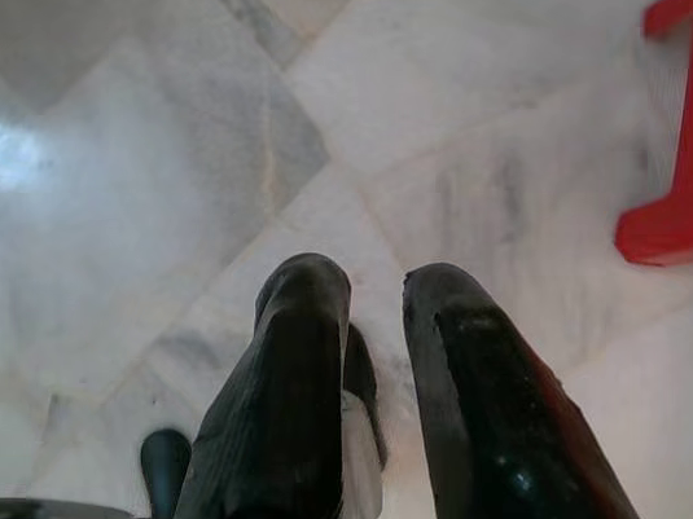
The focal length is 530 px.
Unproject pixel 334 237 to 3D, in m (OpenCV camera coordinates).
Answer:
(-0.015, -0.029, 0.665)

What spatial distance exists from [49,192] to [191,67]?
0.807 ft

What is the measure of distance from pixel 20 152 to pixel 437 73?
0.56m

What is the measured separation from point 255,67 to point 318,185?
174 mm

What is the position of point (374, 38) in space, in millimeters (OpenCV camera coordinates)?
(36, -286, 669)

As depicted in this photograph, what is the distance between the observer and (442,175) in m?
0.66

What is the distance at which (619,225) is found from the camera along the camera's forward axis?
637 millimetres

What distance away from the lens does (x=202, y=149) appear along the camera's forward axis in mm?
677

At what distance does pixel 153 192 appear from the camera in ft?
2.23

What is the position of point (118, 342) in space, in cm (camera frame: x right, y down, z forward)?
(-29.2, 10.5, 67.7)

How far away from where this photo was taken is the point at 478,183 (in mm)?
657

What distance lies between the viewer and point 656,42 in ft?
2.15

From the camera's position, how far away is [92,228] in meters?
0.68

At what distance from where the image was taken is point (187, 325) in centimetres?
67.2

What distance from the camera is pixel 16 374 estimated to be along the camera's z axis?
0.69m

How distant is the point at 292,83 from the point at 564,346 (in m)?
0.48

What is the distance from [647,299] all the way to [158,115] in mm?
661

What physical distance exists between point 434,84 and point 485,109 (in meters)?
0.07
